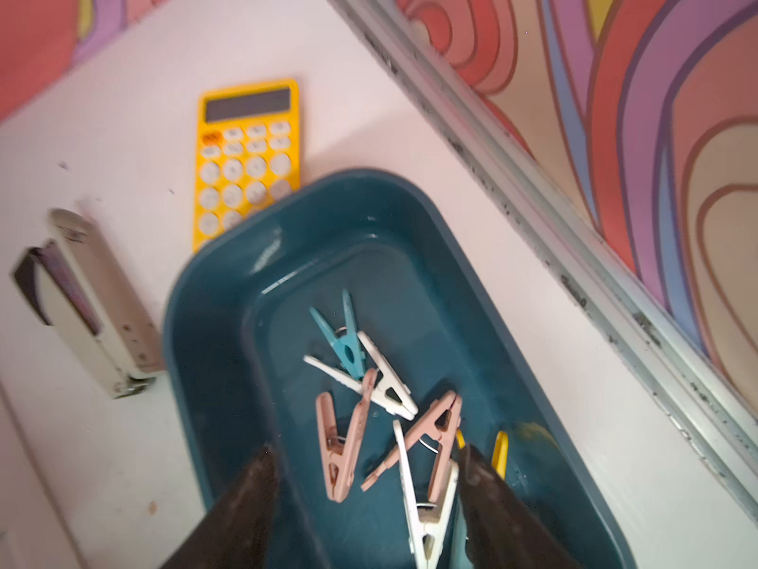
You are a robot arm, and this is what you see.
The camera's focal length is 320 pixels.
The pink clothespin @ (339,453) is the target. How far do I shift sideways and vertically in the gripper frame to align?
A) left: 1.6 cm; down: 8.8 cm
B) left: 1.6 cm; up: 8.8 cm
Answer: A)
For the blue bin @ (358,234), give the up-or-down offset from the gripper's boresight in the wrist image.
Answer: Up: 1.5 cm.
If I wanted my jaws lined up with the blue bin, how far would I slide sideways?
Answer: Left: 0.6 cm.
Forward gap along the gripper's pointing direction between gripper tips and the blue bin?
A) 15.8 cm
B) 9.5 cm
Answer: A)
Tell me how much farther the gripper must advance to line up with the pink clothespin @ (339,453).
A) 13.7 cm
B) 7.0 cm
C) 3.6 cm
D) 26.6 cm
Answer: B)
